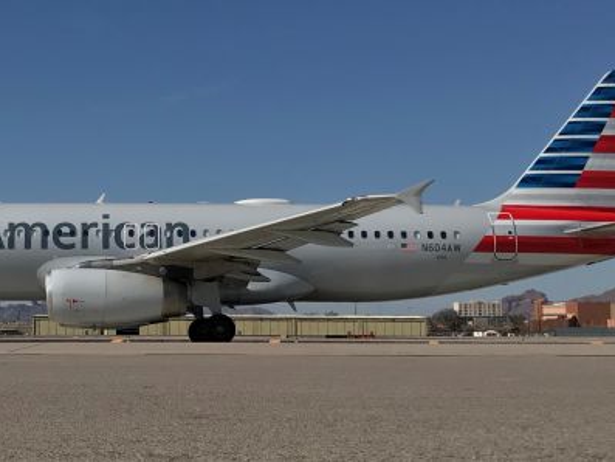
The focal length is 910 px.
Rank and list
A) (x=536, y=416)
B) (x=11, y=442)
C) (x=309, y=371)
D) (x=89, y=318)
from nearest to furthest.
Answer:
(x=11, y=442)
(x=536, y=416)
(x=309, y=371)
(x=89, y=318)

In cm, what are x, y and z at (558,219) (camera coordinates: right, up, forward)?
(627, 29, 2327)

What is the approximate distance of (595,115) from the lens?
24261 mm

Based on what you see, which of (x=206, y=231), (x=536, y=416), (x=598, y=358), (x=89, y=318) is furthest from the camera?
(x=206, y=231)

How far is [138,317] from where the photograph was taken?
18496mm

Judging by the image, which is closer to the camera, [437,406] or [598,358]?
[437,406]

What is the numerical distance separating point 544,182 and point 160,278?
10.7 meters

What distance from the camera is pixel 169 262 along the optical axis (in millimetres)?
19190

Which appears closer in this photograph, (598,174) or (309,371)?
(309,371)

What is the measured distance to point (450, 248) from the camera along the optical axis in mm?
22819

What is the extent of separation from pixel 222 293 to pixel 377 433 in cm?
1589

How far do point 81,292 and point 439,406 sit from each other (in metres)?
13.0

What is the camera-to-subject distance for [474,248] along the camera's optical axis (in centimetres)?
2291

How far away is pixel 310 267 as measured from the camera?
21.9m

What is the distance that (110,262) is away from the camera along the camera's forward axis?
19.1 meters

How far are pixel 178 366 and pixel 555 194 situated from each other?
15704 mm

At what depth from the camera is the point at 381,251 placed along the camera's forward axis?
73.6ft

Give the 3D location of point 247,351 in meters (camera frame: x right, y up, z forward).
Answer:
(-0.95, -1.88, 14.26)

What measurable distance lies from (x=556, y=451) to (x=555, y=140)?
20762mm

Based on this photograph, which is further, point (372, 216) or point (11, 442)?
point (372, 216)

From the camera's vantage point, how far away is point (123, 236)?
2109 cm

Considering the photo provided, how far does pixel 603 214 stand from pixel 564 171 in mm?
1463

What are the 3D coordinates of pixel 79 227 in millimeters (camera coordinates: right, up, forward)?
(-5320, 90, 20987)
